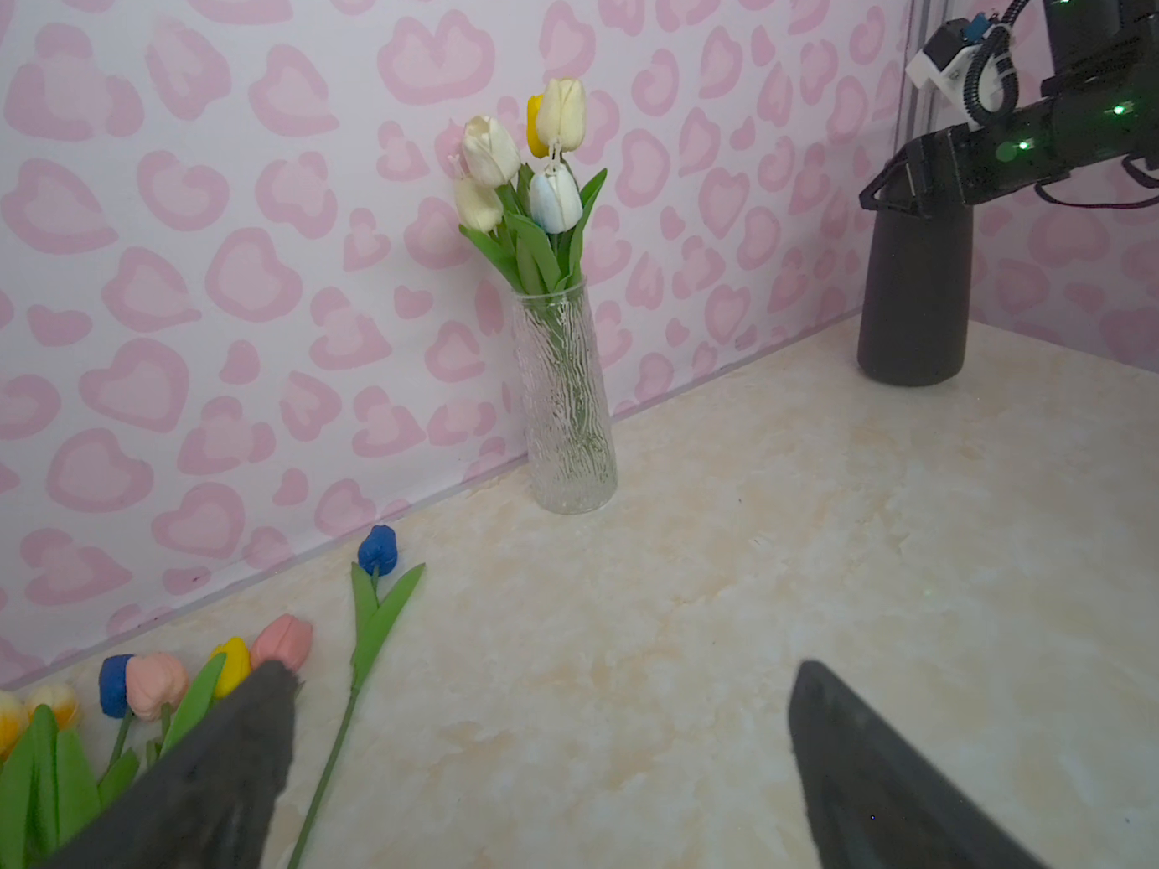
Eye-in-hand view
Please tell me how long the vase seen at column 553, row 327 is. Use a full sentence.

Physically, the vase seen at column 553, row 327 is about 7.7 in in length.

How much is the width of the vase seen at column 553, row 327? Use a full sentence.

To grasp the vase seen at column 553, row 327, the gripper must open about 2.8 in.

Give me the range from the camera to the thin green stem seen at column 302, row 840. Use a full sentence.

Looking through the camera, the thin green stem seen at column 302, row 840 is about 12.7 in away.

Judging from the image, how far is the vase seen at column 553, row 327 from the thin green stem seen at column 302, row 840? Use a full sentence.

The 3D distance between the vase seen at column 553, row 327 and the thin green stem seen at column 302, row 840 comes to 13.7 in.

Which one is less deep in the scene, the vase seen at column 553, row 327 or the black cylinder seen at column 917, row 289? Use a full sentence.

Of the black cylinder seen at column 917, row 289 and the vase seen at column 553, row 327, the one nearer the lens is the vase.

